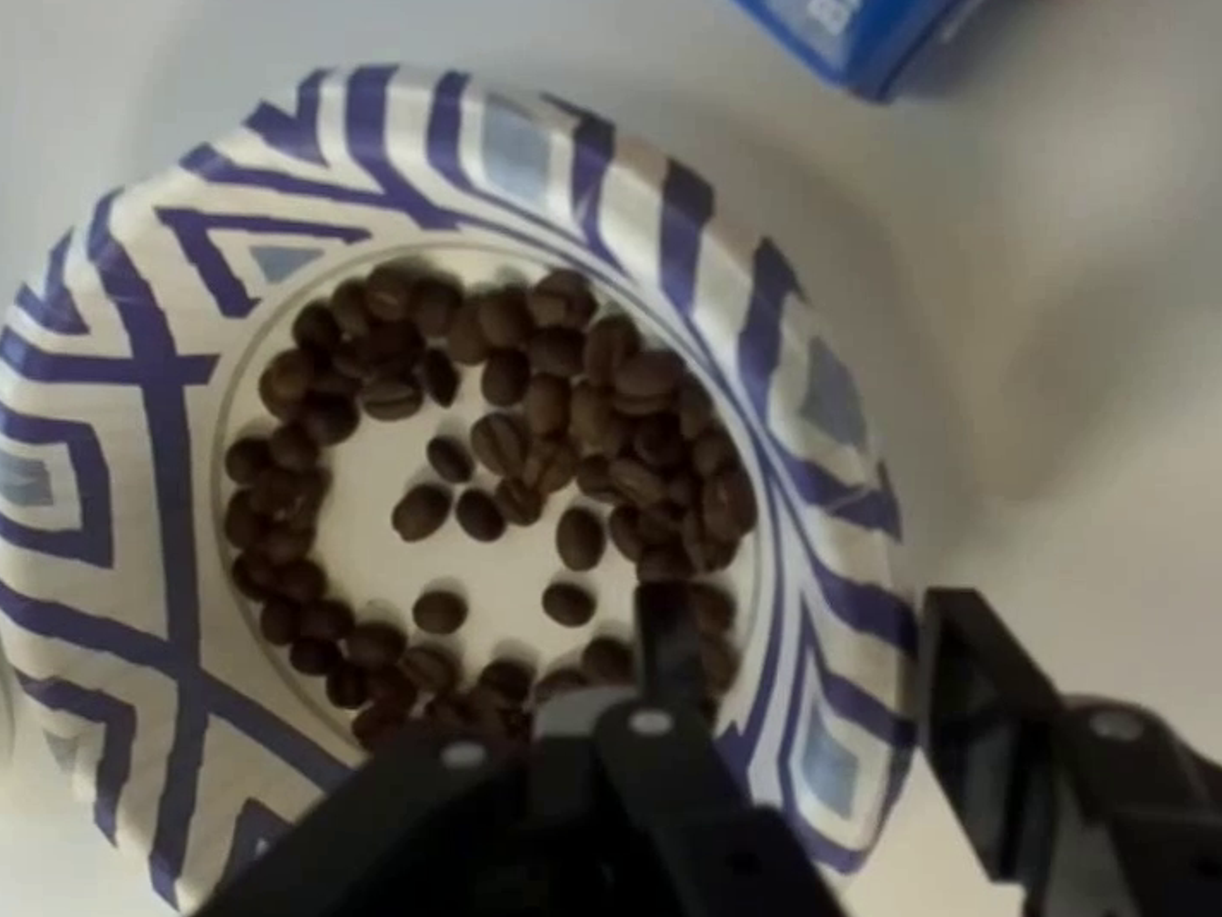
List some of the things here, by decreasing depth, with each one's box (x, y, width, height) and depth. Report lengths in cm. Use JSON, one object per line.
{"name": "brown coffee bean", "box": [324, 666, 45, 43], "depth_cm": 21.2}
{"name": "brown coffee bean", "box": [300, 599, 55, 43], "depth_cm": 21.2}
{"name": "brown coffee bean", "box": [259, 596, 43, 50], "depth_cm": 21.1}
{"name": "brown coffee bean", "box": [345, 622, 62, 49], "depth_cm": 21.1}
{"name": "brown coffee bean", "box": [412, 589, 57, 46], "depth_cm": 20.7}
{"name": "brown coffee bean", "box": [455, 489, 51, 54], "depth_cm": 20.0}
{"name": "brown coffee bean", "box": [541, 582, 55, 47], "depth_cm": 20.0}
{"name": "brown coffee bean", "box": [556, 508, 50, 64], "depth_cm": 19.6}
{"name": "brown coffee bean", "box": [360, 378, 66, 43], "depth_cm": 19.5}
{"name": "brown coffee bean", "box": [470, 412, 60, 65], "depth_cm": 19.3}
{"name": "brown coffee bean", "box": [481, 349, 49, 58], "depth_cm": 18.8}
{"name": "brown coffee bean", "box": [522, 374, 50, 62], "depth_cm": 18.7}
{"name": "brown coffee bean", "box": [609, 457, 59, 50], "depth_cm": 18.6}
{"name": "brown coffee bean", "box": [474, 288, 60, 62], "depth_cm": 18.3}
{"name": "brown coffee bean", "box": [529, 328, 56, 52], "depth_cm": 18.3}

